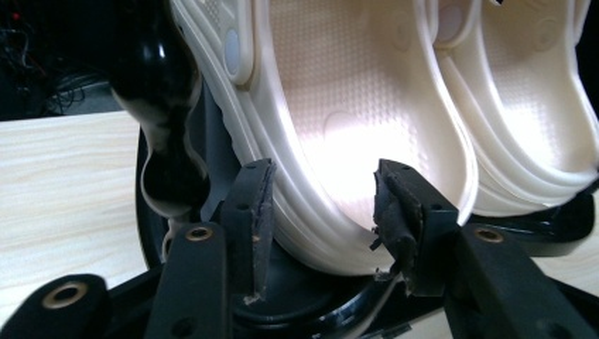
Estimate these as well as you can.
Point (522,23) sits 18.4 centimeters from the camera.
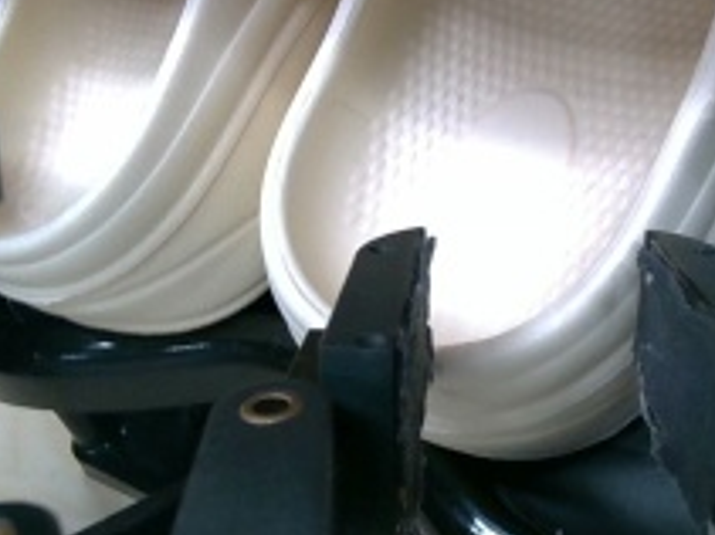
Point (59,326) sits 20.6 centimeters from the camera.
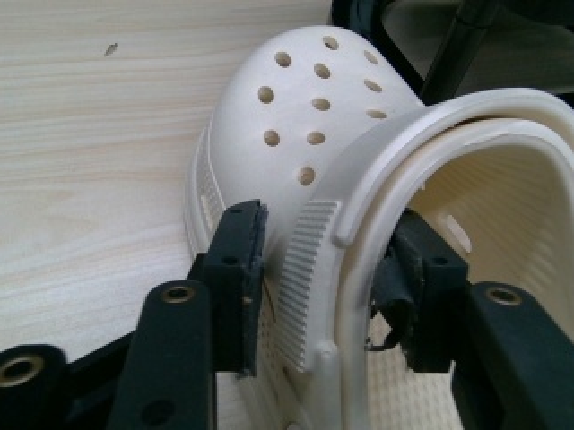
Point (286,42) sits 17.1 centimeters from the camera.
